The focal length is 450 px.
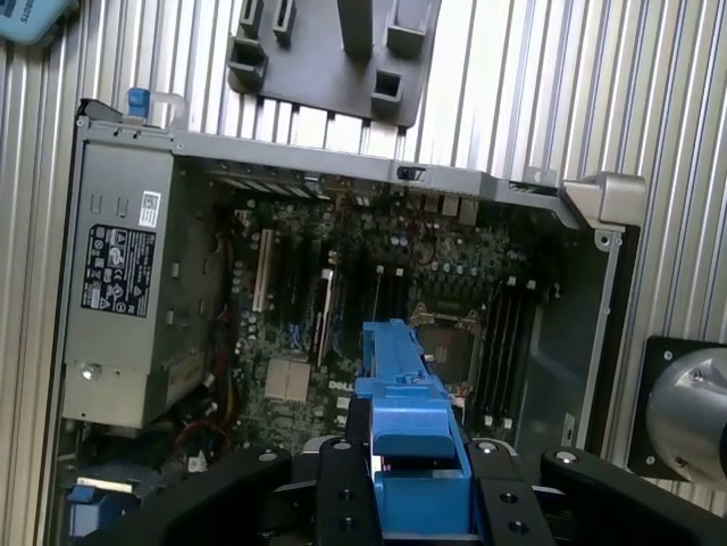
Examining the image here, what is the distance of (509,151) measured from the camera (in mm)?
490

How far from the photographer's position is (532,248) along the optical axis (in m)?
0.483

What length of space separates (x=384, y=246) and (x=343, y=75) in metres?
0.189

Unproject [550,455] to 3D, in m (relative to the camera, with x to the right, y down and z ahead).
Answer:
(0.048, 0.045, 0.115)

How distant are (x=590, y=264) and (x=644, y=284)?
0.182m

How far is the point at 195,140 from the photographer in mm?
322

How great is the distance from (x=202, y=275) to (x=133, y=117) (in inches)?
5.78

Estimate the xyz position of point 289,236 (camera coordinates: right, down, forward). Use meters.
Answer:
(-0.078, -0.046, 0.478)

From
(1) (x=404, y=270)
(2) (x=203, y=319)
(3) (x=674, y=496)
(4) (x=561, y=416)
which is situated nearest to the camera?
(3) (x=674, y=496)

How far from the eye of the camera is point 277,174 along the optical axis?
1.145ft

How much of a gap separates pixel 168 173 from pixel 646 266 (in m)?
0.493

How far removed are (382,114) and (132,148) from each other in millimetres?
258

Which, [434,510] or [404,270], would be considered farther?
[404,270]

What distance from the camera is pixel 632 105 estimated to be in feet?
1.601

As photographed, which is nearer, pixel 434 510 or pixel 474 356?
pixel 434 510

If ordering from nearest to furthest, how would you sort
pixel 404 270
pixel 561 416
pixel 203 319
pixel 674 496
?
1. pixel 674 496
2. pixel 561 416
3. pixel 203 319
4. pixel 404 270

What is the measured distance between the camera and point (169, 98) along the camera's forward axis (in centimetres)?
35.2

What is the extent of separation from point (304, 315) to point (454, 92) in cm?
29.2

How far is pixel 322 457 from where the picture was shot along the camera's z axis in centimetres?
11.2

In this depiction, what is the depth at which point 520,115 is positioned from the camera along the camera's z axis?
1.606ft

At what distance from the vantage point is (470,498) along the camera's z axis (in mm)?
104

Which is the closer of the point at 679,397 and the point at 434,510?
the point at 434,510

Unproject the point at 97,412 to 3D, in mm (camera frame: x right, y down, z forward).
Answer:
(-204, 102, 342)
